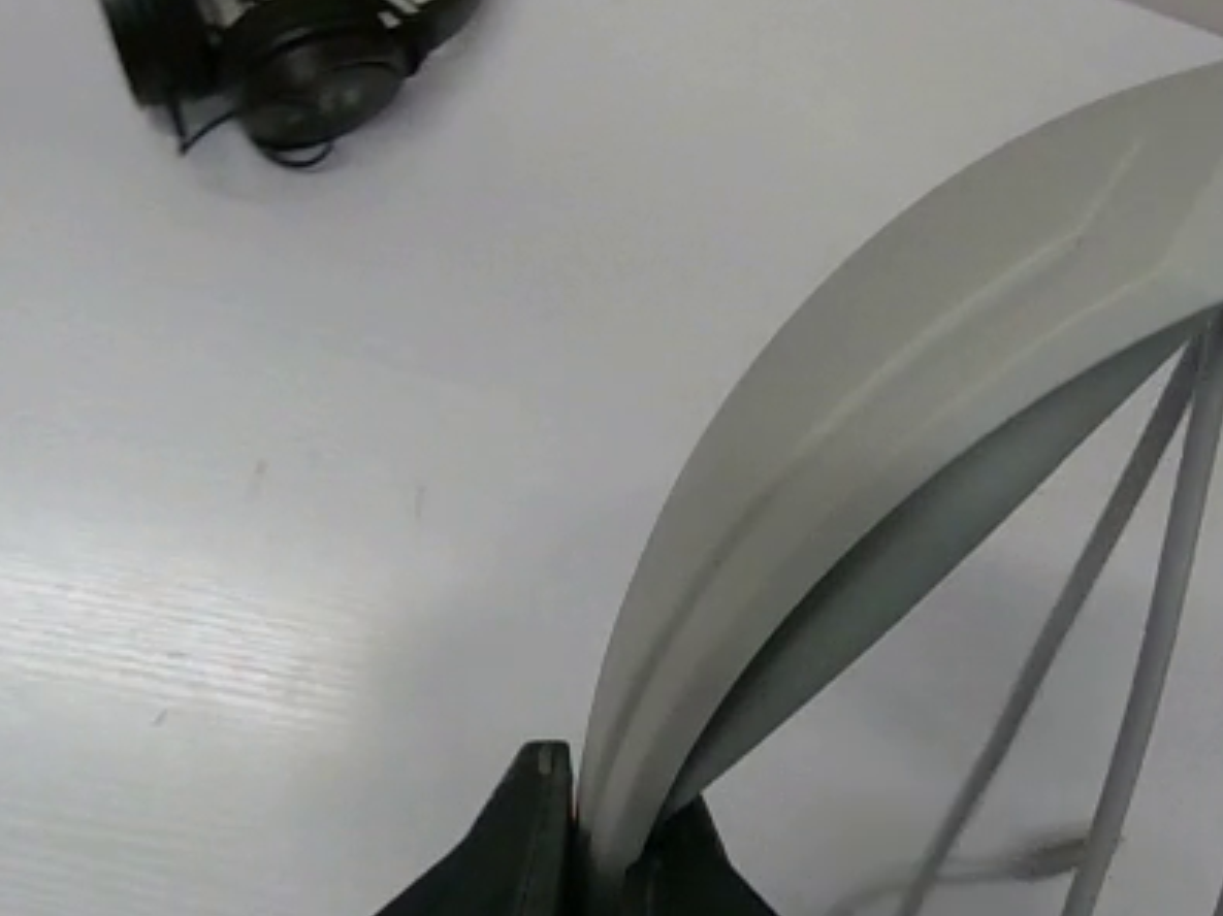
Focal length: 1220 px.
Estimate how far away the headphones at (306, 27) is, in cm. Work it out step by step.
Physical size ~ 13.7 cm
Endpoints: (109, 27), (462, 27)
Size in pixels = 462 - 109 = 353 px
Distance from the camera = focal length * physical size / size in pixels = 1220 * 13.7 / 353 = 47.3 cm
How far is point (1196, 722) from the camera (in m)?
0.589
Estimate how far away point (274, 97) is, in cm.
45.7
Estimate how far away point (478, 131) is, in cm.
52.4
